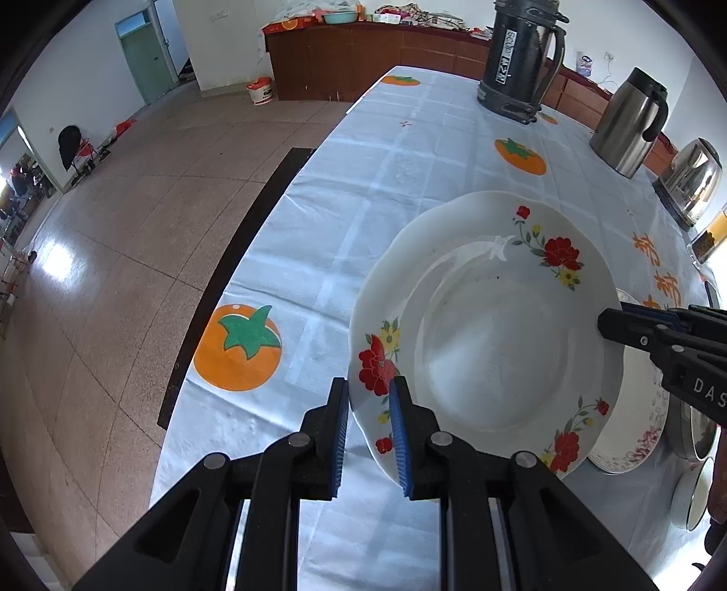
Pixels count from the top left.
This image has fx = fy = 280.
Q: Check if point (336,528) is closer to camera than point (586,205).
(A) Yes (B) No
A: A
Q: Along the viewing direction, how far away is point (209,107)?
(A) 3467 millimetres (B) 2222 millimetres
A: B
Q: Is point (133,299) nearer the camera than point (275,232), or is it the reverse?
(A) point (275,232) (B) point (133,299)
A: A
